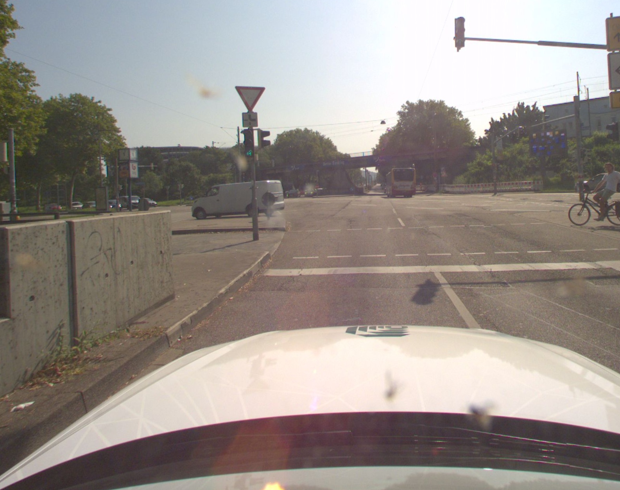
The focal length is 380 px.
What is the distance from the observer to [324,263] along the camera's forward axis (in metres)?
7.62

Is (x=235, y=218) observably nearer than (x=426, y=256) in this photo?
No

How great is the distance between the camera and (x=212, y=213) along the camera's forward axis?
852 inches

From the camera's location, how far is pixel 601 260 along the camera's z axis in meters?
6.25

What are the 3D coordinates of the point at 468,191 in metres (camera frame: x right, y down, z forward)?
(18.36, -5.87, 41.10)

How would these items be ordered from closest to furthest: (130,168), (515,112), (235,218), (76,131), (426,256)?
(426,256) < (235,218) < (130,168) < (76,131) < (515,112)

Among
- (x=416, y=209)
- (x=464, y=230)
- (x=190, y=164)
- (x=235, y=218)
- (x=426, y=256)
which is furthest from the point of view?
(x=190, y=164)

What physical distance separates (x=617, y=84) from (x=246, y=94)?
10622mm

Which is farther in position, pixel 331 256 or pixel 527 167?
pixel 527 167

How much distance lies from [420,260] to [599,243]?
4.53 m

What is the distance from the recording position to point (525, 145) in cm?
4460

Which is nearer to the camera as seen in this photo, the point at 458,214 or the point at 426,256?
the point at 426,256

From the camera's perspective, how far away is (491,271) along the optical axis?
612cm

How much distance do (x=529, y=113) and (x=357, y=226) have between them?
6257cm

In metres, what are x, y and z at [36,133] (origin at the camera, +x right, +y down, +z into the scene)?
(-16.00, -6.70, 24.86)

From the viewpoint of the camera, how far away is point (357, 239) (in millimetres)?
10680

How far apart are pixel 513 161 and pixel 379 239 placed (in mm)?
40372

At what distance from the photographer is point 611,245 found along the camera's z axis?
761cm

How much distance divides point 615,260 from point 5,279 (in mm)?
10065

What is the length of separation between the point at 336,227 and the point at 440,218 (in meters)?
4.47

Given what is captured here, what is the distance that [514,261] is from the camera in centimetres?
671

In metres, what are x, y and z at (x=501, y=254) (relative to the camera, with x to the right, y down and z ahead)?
(3.97, 0.23, 7.43)

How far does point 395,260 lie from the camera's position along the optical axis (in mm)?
7409
